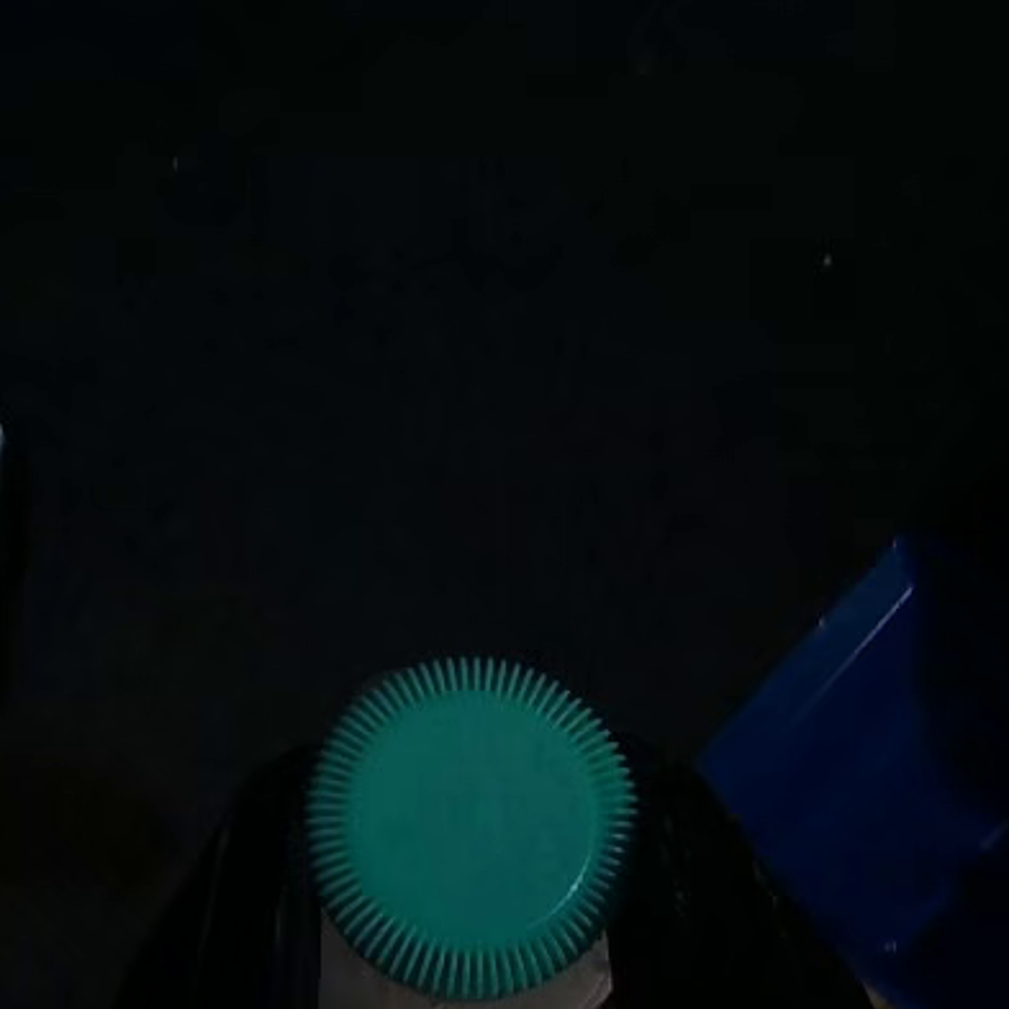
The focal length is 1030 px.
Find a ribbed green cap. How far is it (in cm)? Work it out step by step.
Position in the image: (473, 794)
Edge pixels: (417, 987), (515, 663)
Apparent span = √((515 - 417)² + (987 - 663)²) = 338 px
True span ≈ 2.8 cm
Distance from the camera = focal length × true span / apparent span = 1030 × 2.8 / 338 = 8.5 cm
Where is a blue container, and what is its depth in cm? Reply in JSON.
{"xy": [953, 807], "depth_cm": 62.9}
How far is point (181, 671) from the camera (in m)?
0.611
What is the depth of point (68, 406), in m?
0.586
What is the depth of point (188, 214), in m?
0.578
